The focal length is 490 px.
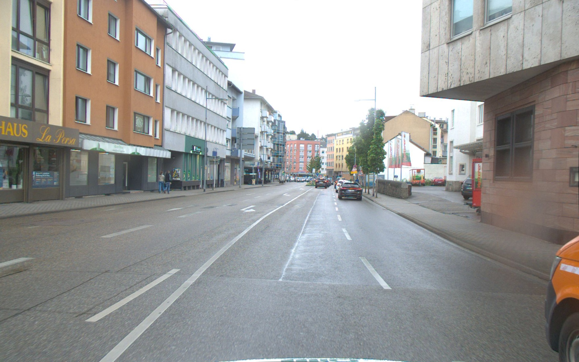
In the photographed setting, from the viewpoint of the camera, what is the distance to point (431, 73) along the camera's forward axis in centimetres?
1780

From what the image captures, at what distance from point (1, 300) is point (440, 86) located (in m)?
15.0

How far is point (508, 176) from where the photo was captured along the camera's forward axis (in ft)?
55.2

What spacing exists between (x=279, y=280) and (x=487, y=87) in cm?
1187

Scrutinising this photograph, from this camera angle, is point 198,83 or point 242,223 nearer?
point 242,223

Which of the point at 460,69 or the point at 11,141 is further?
the point at 11,141

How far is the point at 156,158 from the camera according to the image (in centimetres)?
3717

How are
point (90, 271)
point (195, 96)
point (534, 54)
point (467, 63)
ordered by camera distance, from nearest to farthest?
point (90, 271)
point (534, 54)
point (467, 63)
point (195, 96)

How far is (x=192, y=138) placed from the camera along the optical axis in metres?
48.1

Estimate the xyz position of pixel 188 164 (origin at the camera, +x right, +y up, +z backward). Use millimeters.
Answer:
(-10370, 1257, -47948)

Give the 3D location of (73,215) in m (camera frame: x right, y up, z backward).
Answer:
(-8.76, -1.42, -19.33)

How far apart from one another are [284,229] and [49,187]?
586 inches

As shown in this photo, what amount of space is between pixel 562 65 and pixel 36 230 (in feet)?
49.5

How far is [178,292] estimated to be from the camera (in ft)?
21.8

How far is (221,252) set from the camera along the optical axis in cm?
1017

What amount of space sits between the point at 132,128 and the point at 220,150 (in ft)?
92.8

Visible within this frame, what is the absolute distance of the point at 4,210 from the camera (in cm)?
1970

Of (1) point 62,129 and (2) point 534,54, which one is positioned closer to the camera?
(2) point 534,54

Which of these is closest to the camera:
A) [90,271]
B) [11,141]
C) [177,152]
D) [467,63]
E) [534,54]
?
[90,271]

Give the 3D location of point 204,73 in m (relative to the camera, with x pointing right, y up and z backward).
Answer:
(-9.63, 10.73, -52.44)

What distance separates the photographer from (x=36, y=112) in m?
23.4

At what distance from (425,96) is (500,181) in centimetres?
405

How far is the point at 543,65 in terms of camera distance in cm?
1287
